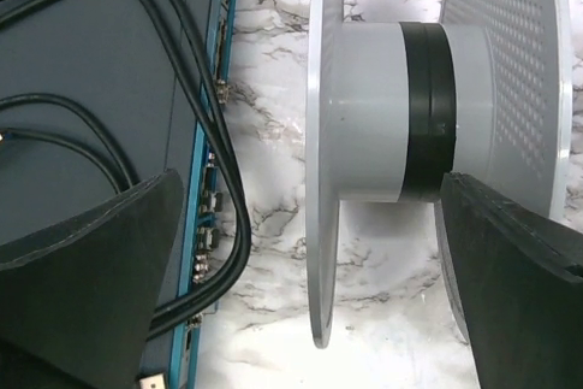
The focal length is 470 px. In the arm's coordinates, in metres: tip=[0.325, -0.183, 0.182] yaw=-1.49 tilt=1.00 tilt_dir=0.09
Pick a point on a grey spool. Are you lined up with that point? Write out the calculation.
Grey spool: at (412, 102)
Going straight down, the gripper lands at: (314, 186)
Error right in the picture ≈ 0.036 m
Error up in the picture ≈ 0.030 m
Picture right, in the arm's axes = (cos(yaw), sin(yaw)) = (cos(-1.49), sin(-1.49)) = (0.081, -0.997)
Picture up, in the arm's axes = (-sin(yaw), cos(yaw)) = (0.997, 0.081)
Move = error right · picture right + error up · picture up = 0.036 · (0.081, -0.997) + 0.030 · (0.997, 0.081) = (0.033, -0.033) m
Target = tip + move = (0.325, -0.183) + (0.033, -0.033) = (0.358, -0.216) m
Distance to move = √(0.033² + (-0.033)²) = 0.047 m
Lined up (within 0.02 m)? 0.047 ≥ 0.02, so no
